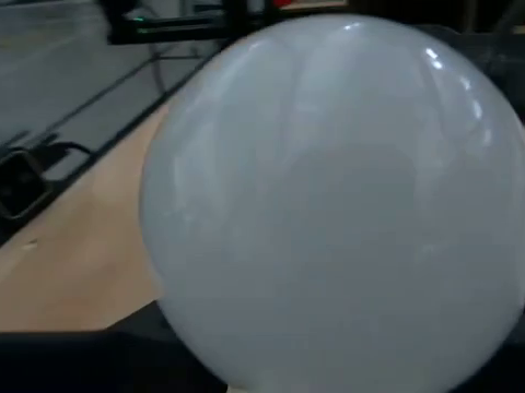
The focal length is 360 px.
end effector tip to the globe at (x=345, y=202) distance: 59mm
